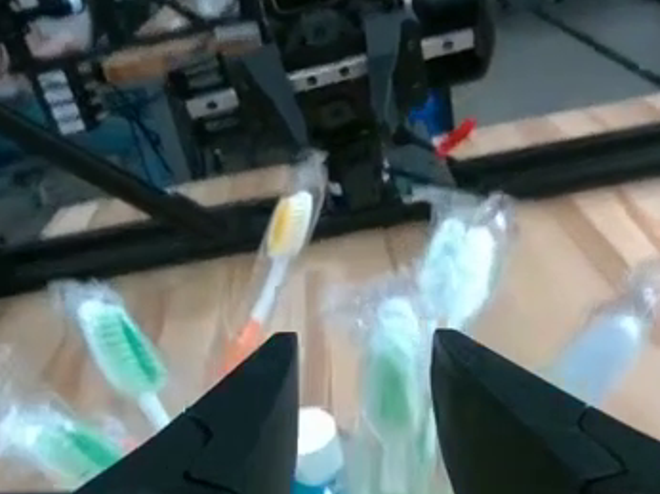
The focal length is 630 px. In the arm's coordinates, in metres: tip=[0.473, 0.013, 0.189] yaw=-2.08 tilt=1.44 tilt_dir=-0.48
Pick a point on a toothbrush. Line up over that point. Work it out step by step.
Toothbrush: pixel (288, 231)
Going straight down, the gripper lands: below the picture
Error right in the picture ≈ -0.034 m
Error up in the picture ≈ 0.157 m
Picture right, in the arm's axes = (cos(yaw), sin(yaw)) = (cos(-2.08), sin(-2.08)) = (-0.487, -0.873)
Picture up, in the arm's axes = (-sin(yaw), cos(yaw)) = (0.873, -0.487)
Move = error right · picture right + error up · picture up = -0.034 · (-0.487, -0.873) + 0.157 · (0.873, -0.487) = (0.154, -0.047) m
Goal = tip + move = (0.473, 0.013) + (0.154, -0.047) = (0.627, -0.034) m
Length of the move = √(0.154² + (-0.047)²) = 0.161 m
Lined up before the move (within 0.02 m)? 0.161 ≥ 0.02, so no
